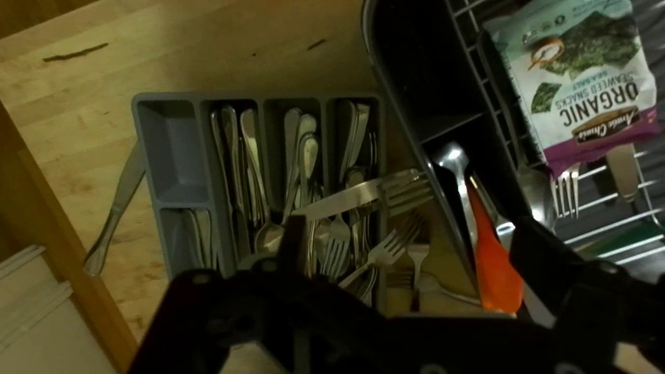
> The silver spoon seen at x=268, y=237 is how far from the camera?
16.9 in
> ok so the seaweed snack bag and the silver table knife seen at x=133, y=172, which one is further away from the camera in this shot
the silver table knife
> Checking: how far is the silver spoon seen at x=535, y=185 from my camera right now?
13.7 in
